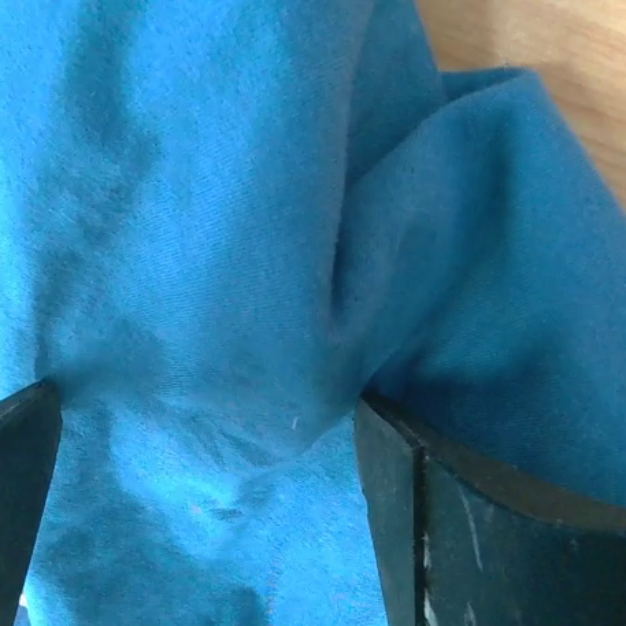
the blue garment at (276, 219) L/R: Right.
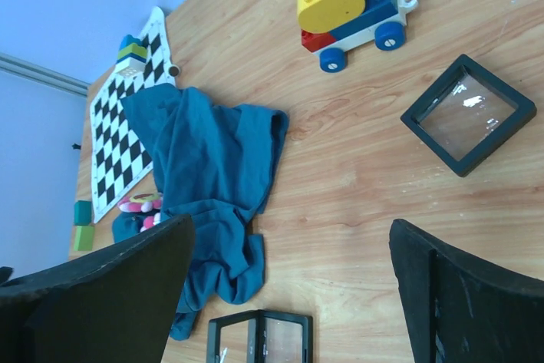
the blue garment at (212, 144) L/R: Left.
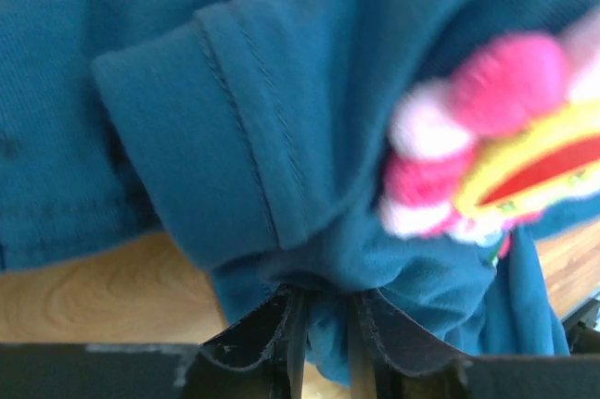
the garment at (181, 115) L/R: Left.
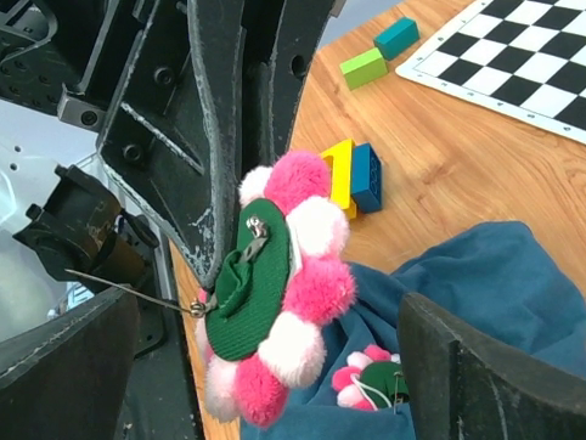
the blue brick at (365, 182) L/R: Right.
